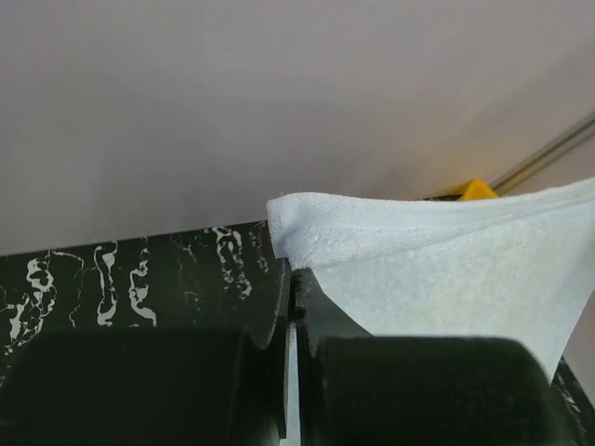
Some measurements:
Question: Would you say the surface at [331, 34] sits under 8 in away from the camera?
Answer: No.

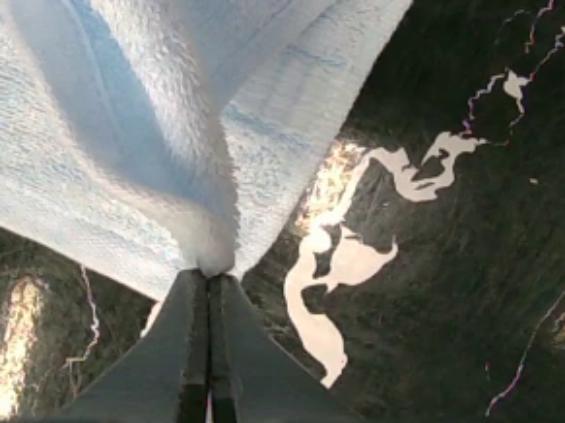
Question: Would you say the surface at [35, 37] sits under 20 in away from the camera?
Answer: Yes.

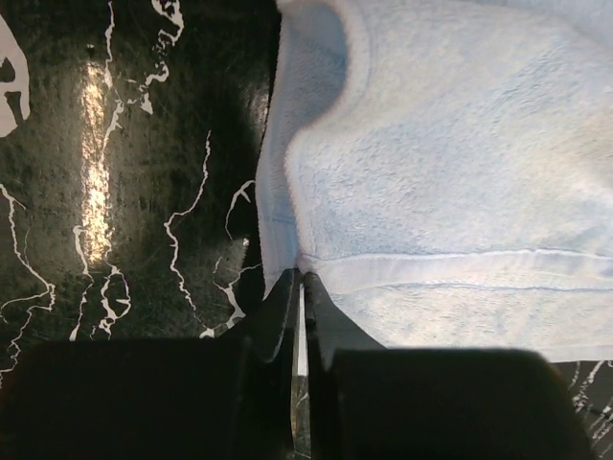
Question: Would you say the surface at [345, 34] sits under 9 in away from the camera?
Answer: Yes.

